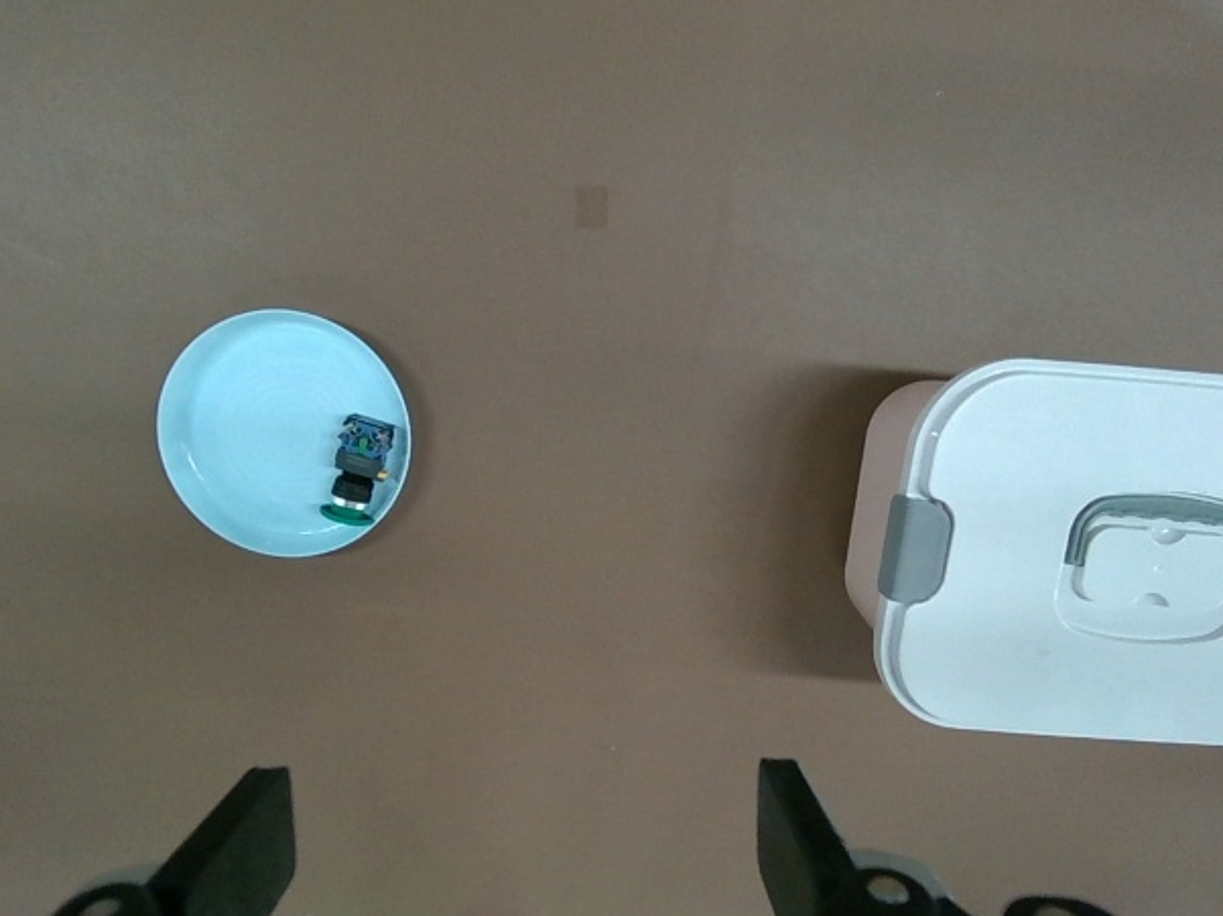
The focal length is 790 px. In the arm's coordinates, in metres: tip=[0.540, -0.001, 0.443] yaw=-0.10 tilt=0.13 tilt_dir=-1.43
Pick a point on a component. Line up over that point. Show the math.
Component: at (354, 470)
Going straight down, the gripper lands at: (546, 432)
Gap right in the picture ≈ -0.142 m
Gap up in the picture ≈ -0.020 m
Picture right, in the arm's axes = (cos(yaw), sin(yaw)) = (cos(-0.10), sin(-0.10)) = (0.995, -0.100)
Picture up, in the arm's axes = (-sin(yaw), cos(yaw)) = (0.100, 0.995)
Move = gap right · picture right + gap up · picture up = -0.142 · (0.995, -0.100) + (-0.020) · (0.100, 0.995) = (-0.143, -0.006) m
Goal = tip + move = (0.540, -0.001) + (-0.143, -0.006) = (0.397, -0.007) m
Length of the move = √((-0.143)² + (-0.006)²) = 0.143 m
Lined up before moving (within 0.02 m)? 0.143 ≥ 0.02, so no
